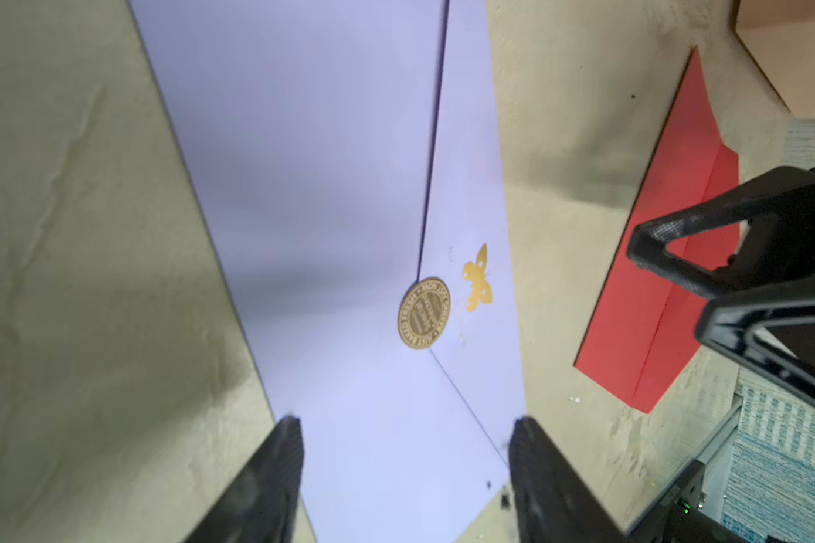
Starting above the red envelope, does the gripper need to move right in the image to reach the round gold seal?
No.

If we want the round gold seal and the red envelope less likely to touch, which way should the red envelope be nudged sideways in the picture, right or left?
Right.

